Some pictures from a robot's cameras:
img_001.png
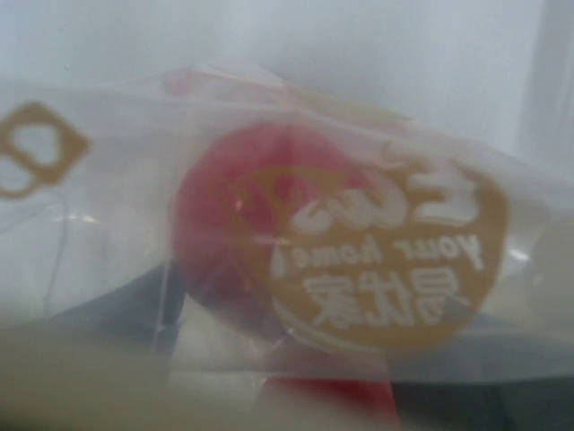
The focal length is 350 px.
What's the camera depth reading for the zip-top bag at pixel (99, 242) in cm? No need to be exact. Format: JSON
{"answer_cm": 18}
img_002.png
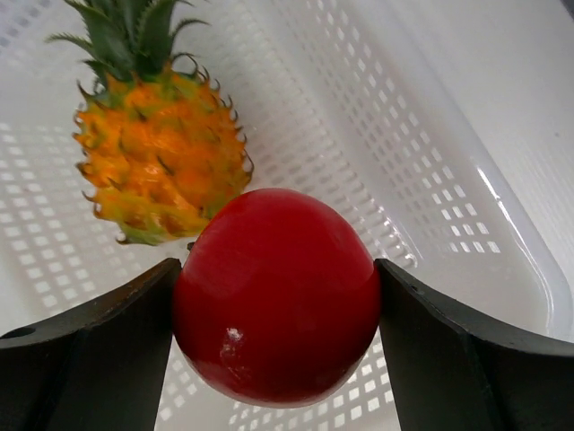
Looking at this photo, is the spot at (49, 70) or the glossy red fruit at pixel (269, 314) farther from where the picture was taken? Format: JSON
{"answer": "spot at (49, 70)"}
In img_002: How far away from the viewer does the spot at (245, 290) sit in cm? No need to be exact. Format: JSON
{"answer_cm": 11}
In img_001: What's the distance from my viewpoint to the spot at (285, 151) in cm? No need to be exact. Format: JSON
{"answer_cm": 17}
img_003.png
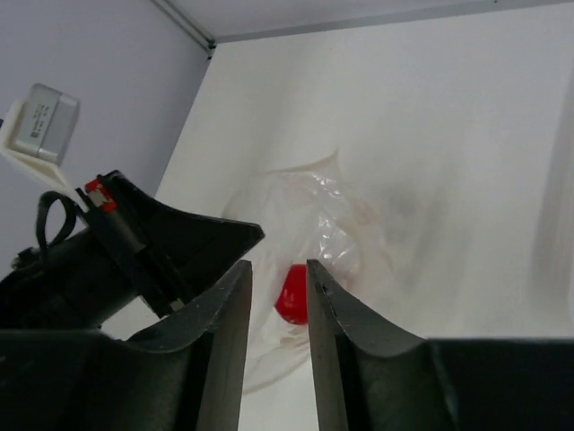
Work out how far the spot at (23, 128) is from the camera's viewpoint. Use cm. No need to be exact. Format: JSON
{"answer_cm": 19}
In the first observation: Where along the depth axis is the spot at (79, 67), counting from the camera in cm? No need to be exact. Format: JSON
{"answer_cm": 17}
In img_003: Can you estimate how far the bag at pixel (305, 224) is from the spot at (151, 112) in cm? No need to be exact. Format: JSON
{"answer_cm": 51}
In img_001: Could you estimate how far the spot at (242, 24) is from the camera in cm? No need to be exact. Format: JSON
{"answer_cm": 17}
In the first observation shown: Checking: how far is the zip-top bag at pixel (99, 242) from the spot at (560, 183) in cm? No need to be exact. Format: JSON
{"answer_cm": 24}
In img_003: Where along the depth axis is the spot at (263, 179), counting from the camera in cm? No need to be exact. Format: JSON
{"answer_cm": 61}
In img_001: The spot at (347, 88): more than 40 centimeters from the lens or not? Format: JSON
{"answer": false}
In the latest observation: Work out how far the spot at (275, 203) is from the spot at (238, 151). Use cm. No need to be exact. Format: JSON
{"answer_cm": 15}
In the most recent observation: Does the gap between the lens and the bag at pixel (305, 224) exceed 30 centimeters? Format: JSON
{"answer": true}
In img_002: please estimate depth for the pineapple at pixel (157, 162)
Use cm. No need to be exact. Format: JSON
{"answer_cm": 19}
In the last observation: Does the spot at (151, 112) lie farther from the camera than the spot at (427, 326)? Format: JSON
{"answer": true}
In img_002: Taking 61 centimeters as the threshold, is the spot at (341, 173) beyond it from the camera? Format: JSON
{"answer": false}
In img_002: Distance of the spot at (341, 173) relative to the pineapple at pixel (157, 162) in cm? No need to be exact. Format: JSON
{"answer_cm": 13}
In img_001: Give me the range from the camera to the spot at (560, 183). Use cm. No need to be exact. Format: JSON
{"answer_cm": 18}
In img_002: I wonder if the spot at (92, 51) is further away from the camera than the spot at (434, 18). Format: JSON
{"answer": false}
